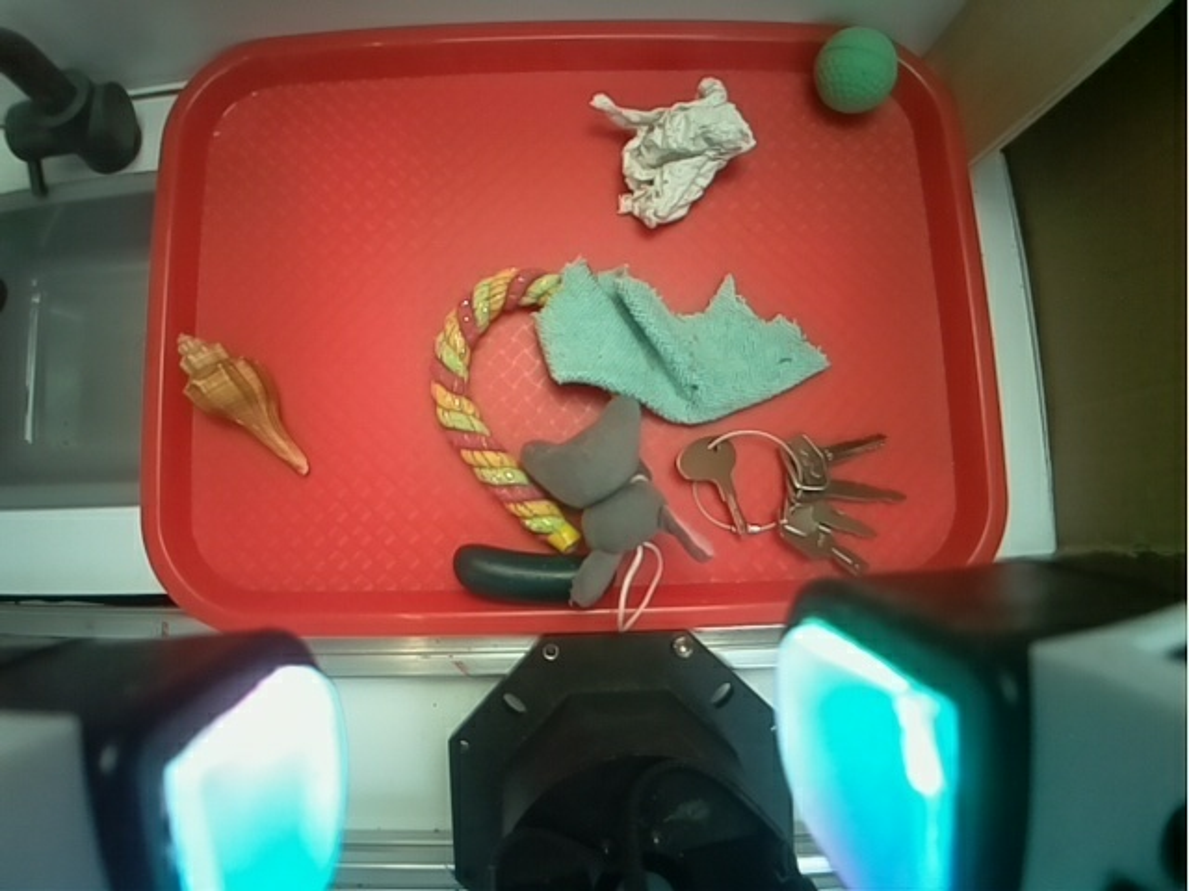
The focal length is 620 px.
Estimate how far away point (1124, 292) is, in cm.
25.7
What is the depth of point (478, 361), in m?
0.293
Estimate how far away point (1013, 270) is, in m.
0.313
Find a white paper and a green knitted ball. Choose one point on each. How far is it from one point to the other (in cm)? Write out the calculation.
White paper: at (688, 140), depth ≈ 27.6 cm
Green knitted ball: at (857, 60), depth ≈ 27.3 cm
Offset across the image ≈ 9.1 cm
Depth offset = 27.6 − 27.3 = 0.3 cm
Distance = √(offset across the image² + depth offset²) = √(9.1² + 0.3²) = 9.1 cm
